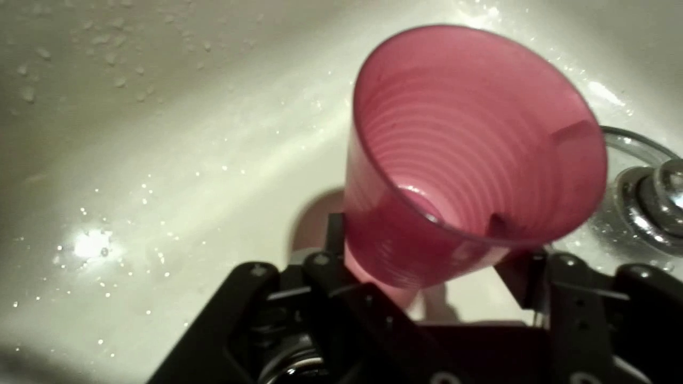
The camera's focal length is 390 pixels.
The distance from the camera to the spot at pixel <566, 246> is 0.232 m.
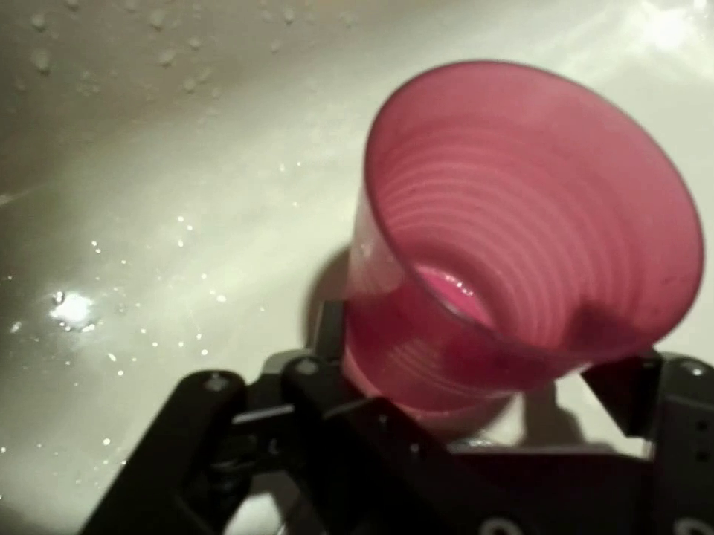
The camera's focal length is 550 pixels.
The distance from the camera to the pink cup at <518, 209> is 0.157 m.
